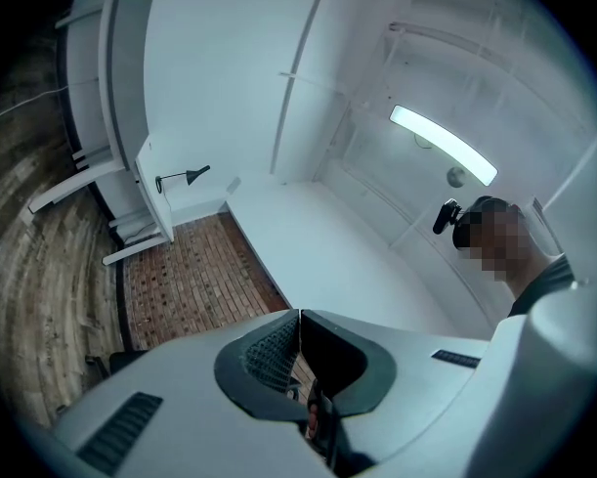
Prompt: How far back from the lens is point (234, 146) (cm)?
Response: Around 129.2 cm.

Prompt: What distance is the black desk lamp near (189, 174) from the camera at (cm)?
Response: Around 100.2 cm.

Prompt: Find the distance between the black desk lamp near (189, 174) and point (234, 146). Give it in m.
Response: ~0.569 m

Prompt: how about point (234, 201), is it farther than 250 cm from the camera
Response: no

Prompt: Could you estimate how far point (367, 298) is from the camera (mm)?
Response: That's 1235 mm.

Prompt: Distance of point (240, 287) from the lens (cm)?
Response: Point (240, 287) sits about 114.3 cm away.

